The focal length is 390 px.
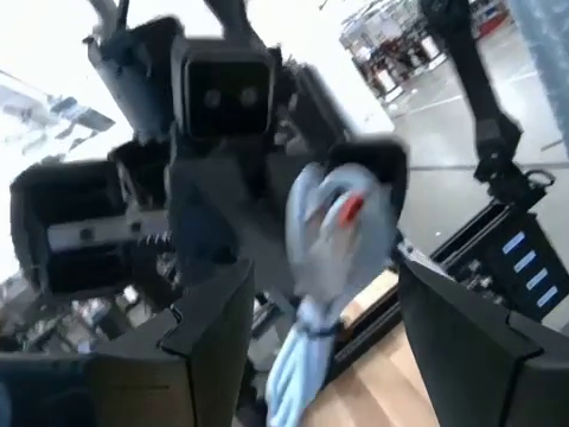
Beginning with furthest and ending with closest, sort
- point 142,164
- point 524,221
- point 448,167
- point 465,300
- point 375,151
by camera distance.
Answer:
point 448,167 > point 524,221 > point 142,164 > point 375,151 > point 465,300

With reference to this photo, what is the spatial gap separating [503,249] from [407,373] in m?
0.297

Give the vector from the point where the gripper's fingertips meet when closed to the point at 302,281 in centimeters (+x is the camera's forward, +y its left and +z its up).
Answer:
(2.1, 0.8, -0.3)

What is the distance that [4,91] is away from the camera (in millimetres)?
4507

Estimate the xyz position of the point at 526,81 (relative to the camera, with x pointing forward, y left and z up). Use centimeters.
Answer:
(418.4, -272.4, 148.5)

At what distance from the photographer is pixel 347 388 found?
61.5 cm

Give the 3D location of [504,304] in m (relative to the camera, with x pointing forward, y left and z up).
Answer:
(0.677, -0.400, -0.165)

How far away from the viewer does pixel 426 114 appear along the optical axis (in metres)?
5.288

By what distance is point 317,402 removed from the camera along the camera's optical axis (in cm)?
63.4

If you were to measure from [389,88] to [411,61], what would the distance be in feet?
1.847

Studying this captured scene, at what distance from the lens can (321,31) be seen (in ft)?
15.807

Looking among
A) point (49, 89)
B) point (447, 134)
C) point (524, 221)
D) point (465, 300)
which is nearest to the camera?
point (465, 300)

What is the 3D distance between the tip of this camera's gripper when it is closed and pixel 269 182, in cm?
8.0

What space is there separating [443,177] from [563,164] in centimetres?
118.5

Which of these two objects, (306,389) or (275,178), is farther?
(275,178)

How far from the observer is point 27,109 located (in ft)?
15.412

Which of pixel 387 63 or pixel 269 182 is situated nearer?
pixel 269 182

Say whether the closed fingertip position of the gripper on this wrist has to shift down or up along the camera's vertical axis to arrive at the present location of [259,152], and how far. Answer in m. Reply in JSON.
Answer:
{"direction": "up", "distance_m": 0.053}

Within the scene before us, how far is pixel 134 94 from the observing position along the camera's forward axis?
9.44 inches

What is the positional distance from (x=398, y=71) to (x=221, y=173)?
6342 mm

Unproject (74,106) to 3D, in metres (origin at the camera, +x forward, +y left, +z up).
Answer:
(4.924, 2.648, 1.353)

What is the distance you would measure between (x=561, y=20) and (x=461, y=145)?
76.34 inches

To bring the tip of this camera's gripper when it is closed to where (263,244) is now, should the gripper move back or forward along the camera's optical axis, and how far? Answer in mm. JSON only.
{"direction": "forward", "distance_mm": 34}

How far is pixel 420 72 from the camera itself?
5958 millimetres

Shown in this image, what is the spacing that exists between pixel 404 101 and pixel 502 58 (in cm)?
147.6

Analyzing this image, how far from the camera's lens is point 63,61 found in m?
4.565

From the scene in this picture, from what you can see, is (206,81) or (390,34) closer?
(206,81)
